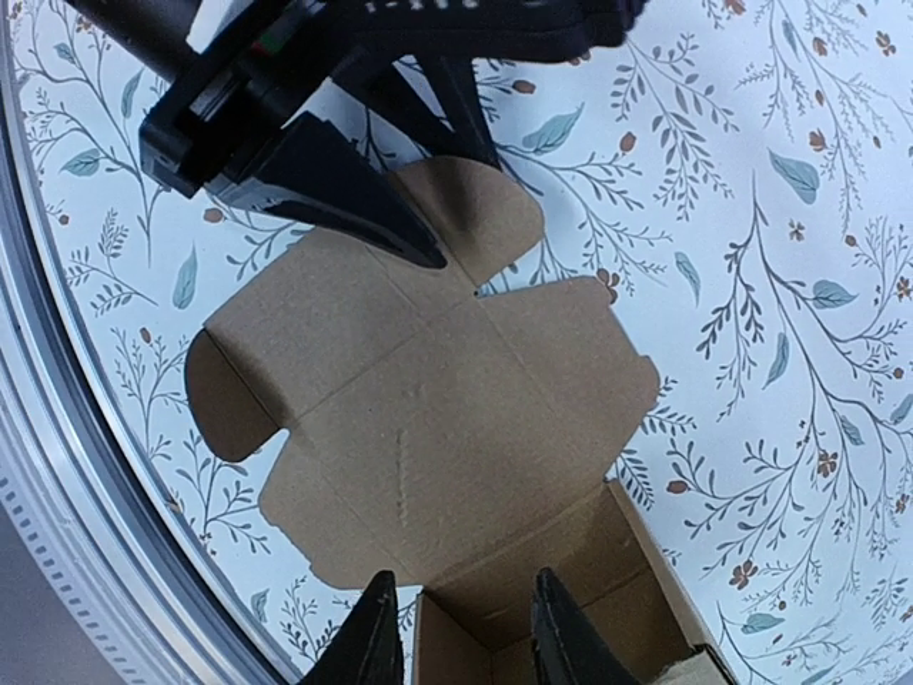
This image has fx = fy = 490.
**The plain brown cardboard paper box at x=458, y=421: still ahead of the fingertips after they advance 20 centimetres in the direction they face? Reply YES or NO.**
NO

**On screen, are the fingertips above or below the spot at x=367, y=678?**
above

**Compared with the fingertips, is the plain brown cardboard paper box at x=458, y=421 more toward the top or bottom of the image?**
top

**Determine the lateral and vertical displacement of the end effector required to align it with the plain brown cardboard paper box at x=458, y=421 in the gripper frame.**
left by 0.1 centimetres; down by 2.8 centimetres

